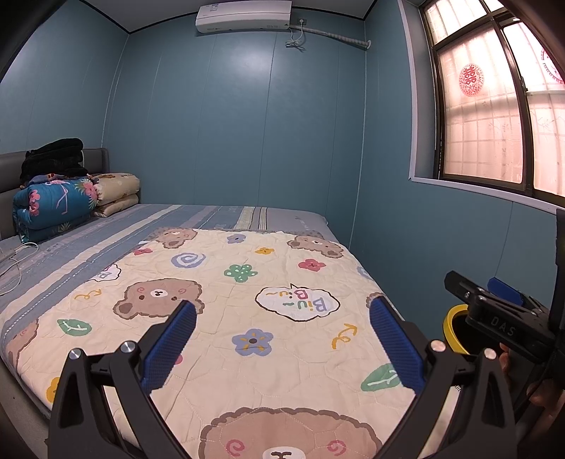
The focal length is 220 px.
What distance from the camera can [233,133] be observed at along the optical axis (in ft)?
5.49

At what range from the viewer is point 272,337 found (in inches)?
15.21

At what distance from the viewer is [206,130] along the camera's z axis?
1.66 metres

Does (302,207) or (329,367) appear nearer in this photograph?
(329,367)

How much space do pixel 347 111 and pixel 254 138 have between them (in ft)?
2.79

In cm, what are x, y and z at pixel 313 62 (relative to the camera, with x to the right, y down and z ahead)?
(27.4, -160.1, 145.5)

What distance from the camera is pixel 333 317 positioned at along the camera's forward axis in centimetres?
44.8

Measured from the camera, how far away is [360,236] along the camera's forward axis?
1732 millimetres

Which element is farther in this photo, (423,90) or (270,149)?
(270,149)

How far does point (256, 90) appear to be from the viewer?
1551 millimetres

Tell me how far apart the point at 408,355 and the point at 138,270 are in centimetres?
69.5

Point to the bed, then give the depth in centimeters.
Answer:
(247,282), 56.9 centimeters

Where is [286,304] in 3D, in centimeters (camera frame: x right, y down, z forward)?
(1.0, 14.9, 48.7)

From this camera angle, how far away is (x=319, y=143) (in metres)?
1.70

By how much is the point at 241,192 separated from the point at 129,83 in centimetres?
186.9

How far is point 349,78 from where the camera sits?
1496mm

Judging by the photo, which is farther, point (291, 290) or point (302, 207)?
point (302, 207)

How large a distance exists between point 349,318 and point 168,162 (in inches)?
77.93
